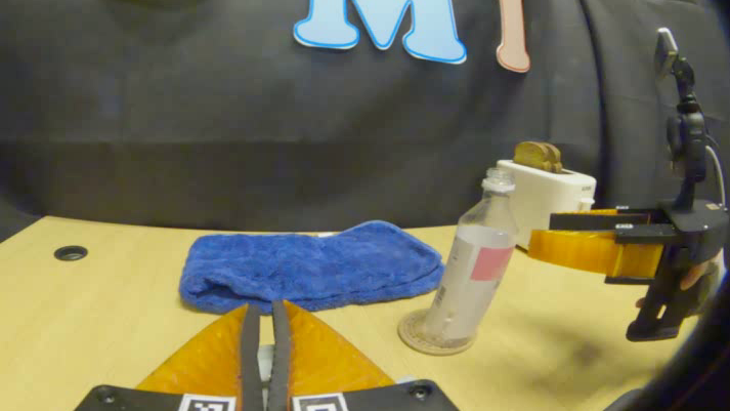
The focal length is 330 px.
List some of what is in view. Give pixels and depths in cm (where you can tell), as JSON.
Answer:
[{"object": "wooden table", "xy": [16, 337], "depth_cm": 16.0}, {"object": "coaster", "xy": [429, 334], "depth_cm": 33.7}, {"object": "towel", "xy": [308, 265], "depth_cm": 42.5}, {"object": "toaster", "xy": [545, 186]}, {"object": "bottle", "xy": [469, 263], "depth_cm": 28.9}]

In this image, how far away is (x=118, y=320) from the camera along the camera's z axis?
26.5 cm

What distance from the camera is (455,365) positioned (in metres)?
0.300

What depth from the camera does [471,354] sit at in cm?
31.7

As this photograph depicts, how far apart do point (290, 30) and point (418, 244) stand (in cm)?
45.3

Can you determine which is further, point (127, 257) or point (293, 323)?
point (127, 257)

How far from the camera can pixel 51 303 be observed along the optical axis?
9.35 inches

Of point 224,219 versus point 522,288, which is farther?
point 224,219

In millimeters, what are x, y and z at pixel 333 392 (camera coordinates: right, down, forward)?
(-4, 60, 79)

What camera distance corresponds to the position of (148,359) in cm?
23.0

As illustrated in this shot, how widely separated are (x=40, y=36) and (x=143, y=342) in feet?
1.990

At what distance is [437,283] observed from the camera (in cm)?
45.2

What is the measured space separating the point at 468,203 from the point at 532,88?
1.201 ft

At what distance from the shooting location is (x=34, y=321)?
0.196 m

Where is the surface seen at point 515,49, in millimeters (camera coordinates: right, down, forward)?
(399, -388, 655)

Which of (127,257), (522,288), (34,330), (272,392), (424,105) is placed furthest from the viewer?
(424,105)

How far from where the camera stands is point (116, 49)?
1.196 feet

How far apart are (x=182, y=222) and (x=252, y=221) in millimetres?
129
